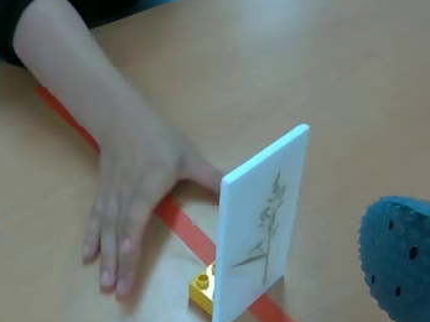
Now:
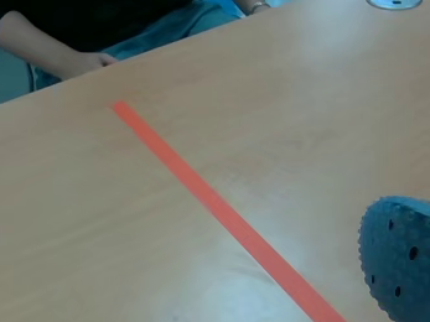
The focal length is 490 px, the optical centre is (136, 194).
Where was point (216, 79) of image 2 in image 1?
[146, 62]
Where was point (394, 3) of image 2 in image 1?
out of view
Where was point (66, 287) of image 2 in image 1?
out of view
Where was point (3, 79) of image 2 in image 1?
out of view
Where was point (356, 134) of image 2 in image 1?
[282, 115]
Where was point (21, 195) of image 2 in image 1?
out of view
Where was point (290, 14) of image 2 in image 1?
out of view
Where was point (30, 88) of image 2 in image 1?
out of view
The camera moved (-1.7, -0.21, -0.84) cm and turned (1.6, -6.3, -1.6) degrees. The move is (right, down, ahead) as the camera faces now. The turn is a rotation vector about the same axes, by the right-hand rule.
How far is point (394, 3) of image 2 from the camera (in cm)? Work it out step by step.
In image 1: out of view, so can't triangulate
Estimated depth ≈ 72.8 cm
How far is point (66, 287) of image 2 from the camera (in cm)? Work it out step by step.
In image 1: out of view, so can't triangulate
Estimated depth ≈ 41.3 cm
